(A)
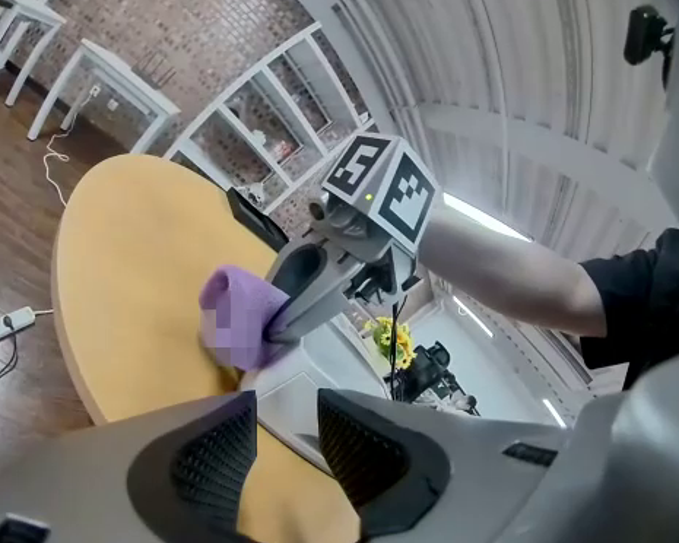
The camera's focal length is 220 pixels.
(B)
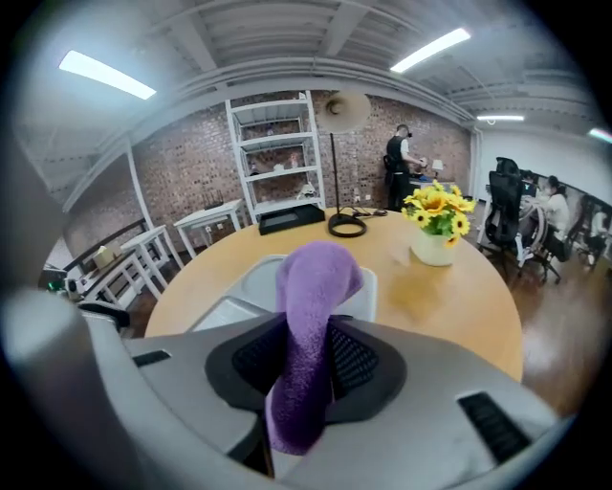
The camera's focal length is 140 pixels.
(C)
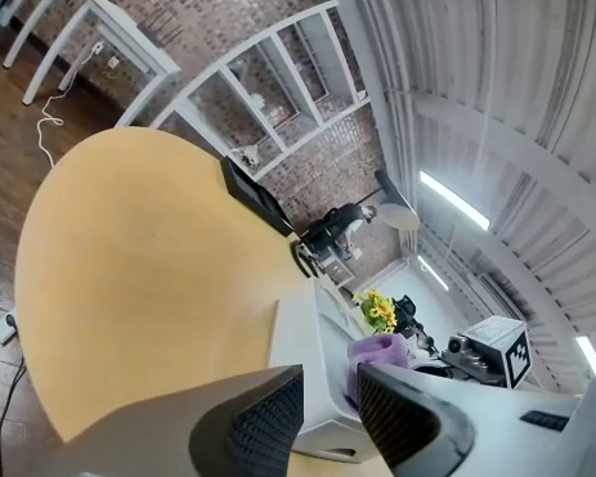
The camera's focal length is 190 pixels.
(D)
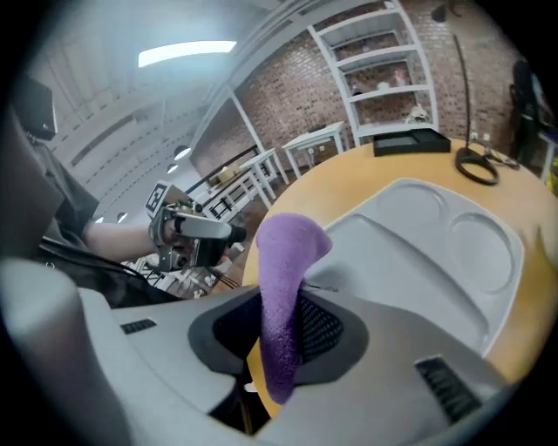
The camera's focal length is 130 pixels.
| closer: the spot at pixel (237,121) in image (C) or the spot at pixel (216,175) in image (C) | the spot at pixel (216,175) in image (C) |
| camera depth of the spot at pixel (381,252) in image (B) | 0.37 metres |
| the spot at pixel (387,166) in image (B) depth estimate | 2.08 metres |
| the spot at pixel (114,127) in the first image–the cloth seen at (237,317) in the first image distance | 2.64 metres |
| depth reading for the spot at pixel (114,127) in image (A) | 1.19 metres |
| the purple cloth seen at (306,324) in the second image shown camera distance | 0.08 metres |
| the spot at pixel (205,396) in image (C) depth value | 0.06 metres |
